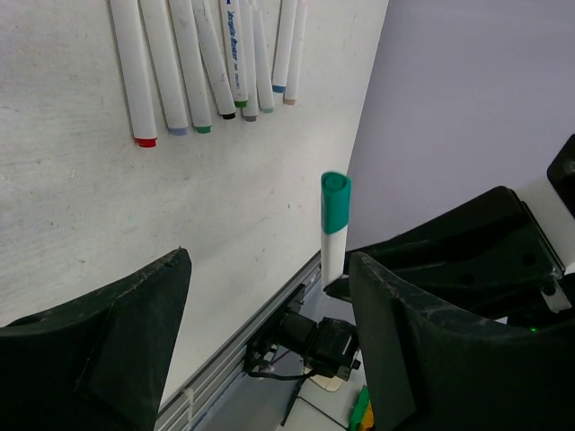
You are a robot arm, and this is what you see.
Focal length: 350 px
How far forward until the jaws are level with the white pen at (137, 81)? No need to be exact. 10 centimeters
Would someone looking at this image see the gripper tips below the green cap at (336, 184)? yes
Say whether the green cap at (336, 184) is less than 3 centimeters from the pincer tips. no
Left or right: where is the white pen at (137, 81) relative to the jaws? left
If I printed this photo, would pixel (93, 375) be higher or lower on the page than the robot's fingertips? lower
